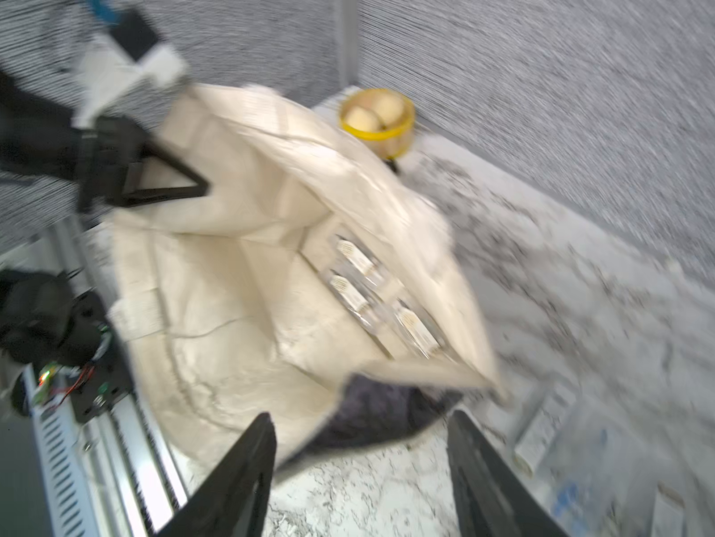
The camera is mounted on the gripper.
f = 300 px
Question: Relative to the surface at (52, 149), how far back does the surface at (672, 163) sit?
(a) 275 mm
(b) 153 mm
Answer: (b)

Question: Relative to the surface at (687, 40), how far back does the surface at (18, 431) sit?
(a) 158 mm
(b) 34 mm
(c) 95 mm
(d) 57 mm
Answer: (d)

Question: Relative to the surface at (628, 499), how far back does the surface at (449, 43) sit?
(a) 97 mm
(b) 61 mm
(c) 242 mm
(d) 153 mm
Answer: (c)

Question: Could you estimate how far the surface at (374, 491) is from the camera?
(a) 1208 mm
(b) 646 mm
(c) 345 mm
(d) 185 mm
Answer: (c)

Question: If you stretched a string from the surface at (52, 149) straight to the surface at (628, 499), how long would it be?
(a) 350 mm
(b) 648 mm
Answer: (b)

